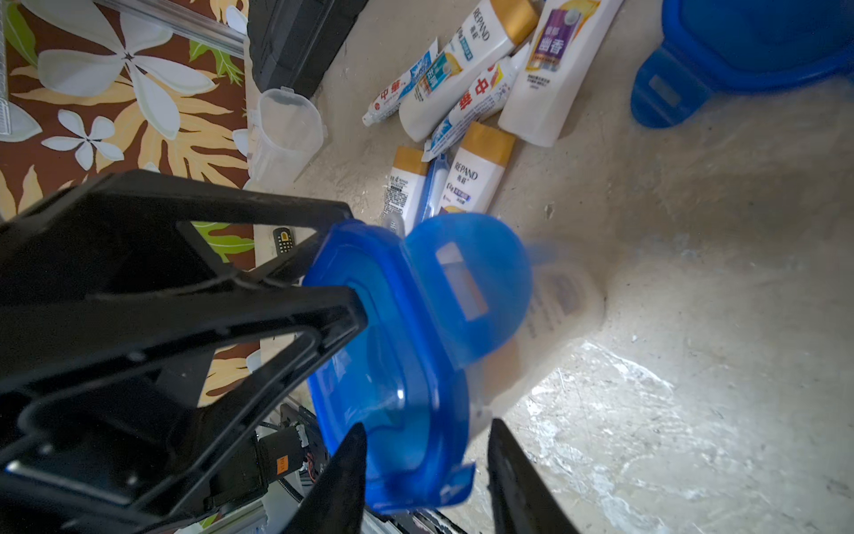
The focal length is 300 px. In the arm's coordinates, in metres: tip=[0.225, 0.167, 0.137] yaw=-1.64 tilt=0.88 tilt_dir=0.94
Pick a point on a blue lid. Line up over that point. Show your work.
Blue lid: pixel (745, 47)
Where the gripper would land: (426, 437)
Error right in the image: about 0.067 m
Error up in the image: about 0.136 m
Image right, in the arm's axes = (cos(yaw), sin(yaw)) = (cos(-1.64), sin(-1.64)) = (-0.069, -0.998)
Image up, in the arm's axes = (-sin(yaw), cos(yaw)) = (0.998, -0.069)
Move = error right * image right + error up * image up = 0.067 * (-0.069, -0.998) + 0.136 * (0.998, -0.069) = (0.131, -0.076) m
Target = tip + move = (0.225, 0.167) + (0.131, -0.076) = (0.356, 0.091) m
Distance to move = sqrt(0.131^2 + (-0.076)^2) = 0.151 m
Lined up already (within 0.02 m)? 0.151 >= 0.02, so no
